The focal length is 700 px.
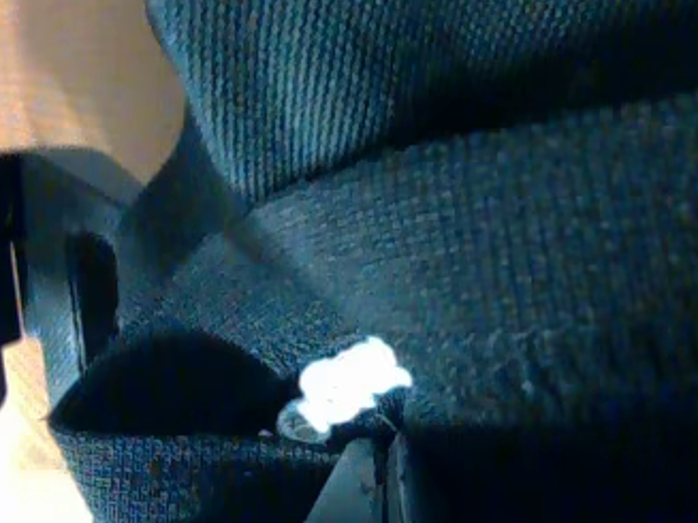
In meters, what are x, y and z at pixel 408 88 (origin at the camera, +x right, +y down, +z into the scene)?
(0.009, -0.024, 0.097)

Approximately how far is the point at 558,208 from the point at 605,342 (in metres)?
0.017

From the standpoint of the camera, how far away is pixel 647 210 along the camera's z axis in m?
0.077

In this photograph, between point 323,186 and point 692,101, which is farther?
point 323,186

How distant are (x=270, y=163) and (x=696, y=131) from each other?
0.195ft

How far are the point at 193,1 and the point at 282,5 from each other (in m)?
0.013

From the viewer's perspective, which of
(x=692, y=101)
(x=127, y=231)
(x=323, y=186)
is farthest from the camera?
(x=127, y=231)

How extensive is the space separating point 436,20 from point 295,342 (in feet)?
0.173

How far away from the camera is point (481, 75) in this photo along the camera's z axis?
95 mm

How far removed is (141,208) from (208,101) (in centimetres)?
4.5

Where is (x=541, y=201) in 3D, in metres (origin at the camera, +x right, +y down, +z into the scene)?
(0.023, -0.007, 0.082)

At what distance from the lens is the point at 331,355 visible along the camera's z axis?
0.107 metres

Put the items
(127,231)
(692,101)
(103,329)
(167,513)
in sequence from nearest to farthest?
1. (692,101)
2. (167,513)
3. (127,231)
4. (103,329)

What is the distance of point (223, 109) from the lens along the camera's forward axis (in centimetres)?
10.4

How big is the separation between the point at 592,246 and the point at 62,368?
133 mm

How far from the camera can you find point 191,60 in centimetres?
10.1

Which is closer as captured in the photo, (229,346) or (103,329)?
(229,346)

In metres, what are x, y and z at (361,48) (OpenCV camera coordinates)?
(0.002, -0.030, 0.095)

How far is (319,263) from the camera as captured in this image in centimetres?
10.2

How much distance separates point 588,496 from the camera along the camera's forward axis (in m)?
0.089

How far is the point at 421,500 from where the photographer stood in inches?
3.04

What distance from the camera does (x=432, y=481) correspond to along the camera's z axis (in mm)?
82
